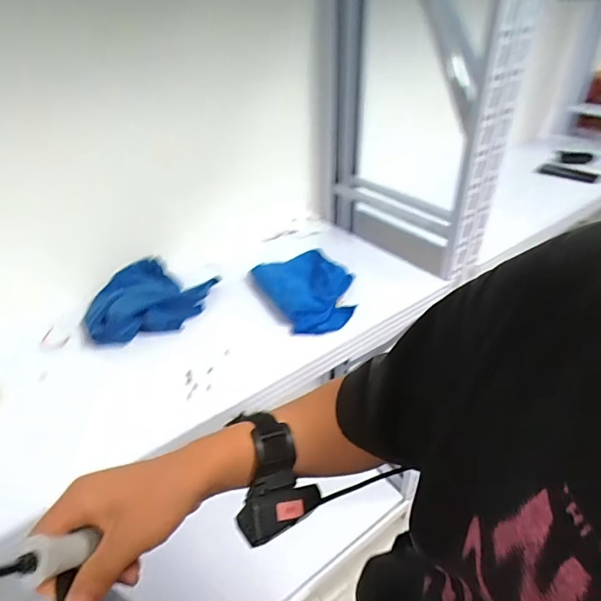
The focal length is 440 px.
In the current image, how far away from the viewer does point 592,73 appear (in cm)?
159.9

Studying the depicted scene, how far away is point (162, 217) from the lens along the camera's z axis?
118.3 cm

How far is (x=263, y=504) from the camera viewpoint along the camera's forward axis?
0.340m

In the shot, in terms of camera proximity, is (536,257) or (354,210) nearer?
(536,257)

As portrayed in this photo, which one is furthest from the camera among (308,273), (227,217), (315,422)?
(227,217)

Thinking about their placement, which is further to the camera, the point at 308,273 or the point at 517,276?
the point at 308,273

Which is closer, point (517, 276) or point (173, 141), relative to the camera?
point (517, 276)

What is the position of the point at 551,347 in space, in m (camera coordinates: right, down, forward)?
(0.132, 0.025, 0.232)

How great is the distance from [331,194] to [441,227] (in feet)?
1.051

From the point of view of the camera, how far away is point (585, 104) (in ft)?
5.364

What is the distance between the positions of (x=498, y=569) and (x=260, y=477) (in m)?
0.178

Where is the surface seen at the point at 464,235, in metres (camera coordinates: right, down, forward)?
(0.317, -0.125, 0.854)

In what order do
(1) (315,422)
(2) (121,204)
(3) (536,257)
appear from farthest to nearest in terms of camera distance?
(2) (121,204), (1) (315,422), (3) (536,257)

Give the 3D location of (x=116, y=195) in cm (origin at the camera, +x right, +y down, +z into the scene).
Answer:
(-44.6, -25.4, 106.6)

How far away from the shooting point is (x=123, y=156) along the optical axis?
0.928m

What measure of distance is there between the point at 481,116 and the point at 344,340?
43.2 cm

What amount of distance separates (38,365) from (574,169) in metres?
1.544

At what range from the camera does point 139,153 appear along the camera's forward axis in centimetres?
92.4

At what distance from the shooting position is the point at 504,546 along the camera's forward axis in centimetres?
24.8

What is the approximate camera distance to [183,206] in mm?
1164

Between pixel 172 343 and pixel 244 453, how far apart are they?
0.470m

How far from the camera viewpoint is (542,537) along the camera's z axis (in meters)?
0.223

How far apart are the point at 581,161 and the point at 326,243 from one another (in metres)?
0.946
